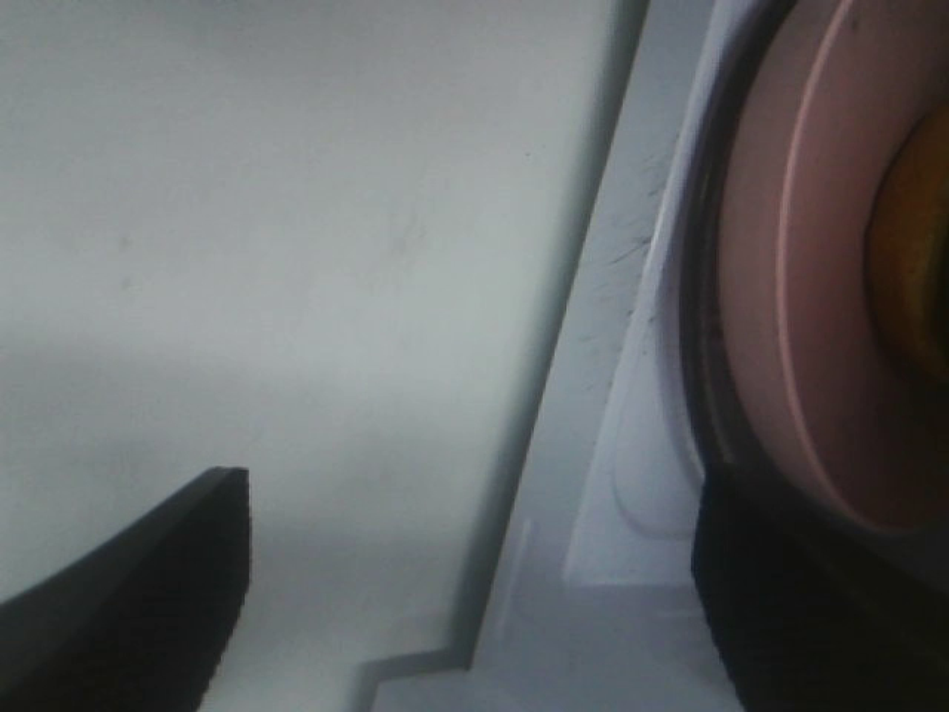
Is the burger @ (x=923, y=252) to your left, gripper-wise?
nope
How far does the hand need to go straight ahead to be even with the burger @ (x=923, y=252)? A rough figure will do.
14 centimetres
